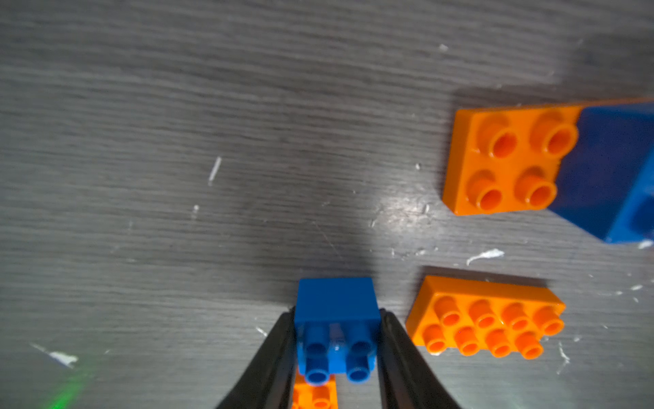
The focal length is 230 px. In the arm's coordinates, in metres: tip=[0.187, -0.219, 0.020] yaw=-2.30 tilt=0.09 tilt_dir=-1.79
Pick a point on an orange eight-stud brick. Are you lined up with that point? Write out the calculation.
Orange eight-stud brick: at (484, 319)
Going straight down, the gripper lands at: (331, 327)
Offset right in the picture ~ 0.065 m
Offset up in the picture ~ 0.002 m
Picture right, in the arm's axes = (cos(yaw), sin(yaw)) = (cos(-2.30), sin(-2.30)) = (-0.666, -0.746)
Picture up, in the arm's axes = (-sin(yaw), cos(yaw)) = (0.746, -0.666)
Move = offset right * picture right + offset up * picture up = 0.065 * (-0.666, -0.746) + 0.002 * (0.746, -0.666) = (-0.042, -0.050) m
Goal = tip + move = (0.187, -0.219) + (-0.042, -0.050) = (0.145, -0.269) m
Length of the move = sqrt((-0.042)**2 + (-0.050)**2) = 0.065 m
Lined up (within 0.02 m)? 0.065 >= 0.02, so no
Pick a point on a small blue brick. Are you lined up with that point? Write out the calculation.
Small blue brick: at (336, 308)
Going straight down, the gripper lands at: (331, 327)
Offset right in the picture ~ 0.001 m
Offset up in the picture ~ 0.018 m
Picture right, in the arm's axes = (cos(yaw), sin(yaw)) = (cos(-2.30), sin(-2.30)) = (-0.666, -0.746)
Picture up, in the arm's axes = (-sin(yaw), cos(yaw)) = (0.746, -0.666)
Move = offset right * picture right + offset up * picture up = 0.001 * (-0.666, -0.746) + 0.018 * (0.746, -0.666) = (0.013, -0.013) m
Goal = tip + move = (0.187, -0.219) + (0.013, -0.013) = (0.200, -0.232) m
Length of the move = sqrt(0.013**2 + (-0.013)**2) = 0.018 m
Lined up (within 0.02 m)? 0.018 < 0.02, so yes
